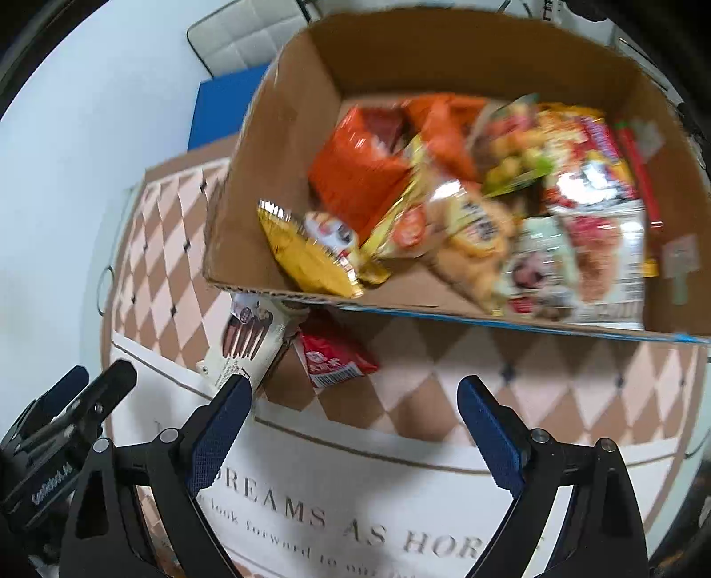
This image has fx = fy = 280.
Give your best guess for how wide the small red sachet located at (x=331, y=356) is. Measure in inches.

1.7in

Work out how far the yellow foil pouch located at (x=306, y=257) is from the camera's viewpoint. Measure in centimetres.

16.4cm

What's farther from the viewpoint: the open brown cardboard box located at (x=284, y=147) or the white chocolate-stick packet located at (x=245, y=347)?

the white chocolate-stick packet

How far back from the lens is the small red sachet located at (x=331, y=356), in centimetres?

19.1cm

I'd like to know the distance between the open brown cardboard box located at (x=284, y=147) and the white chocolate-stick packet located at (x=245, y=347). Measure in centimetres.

16.6cm

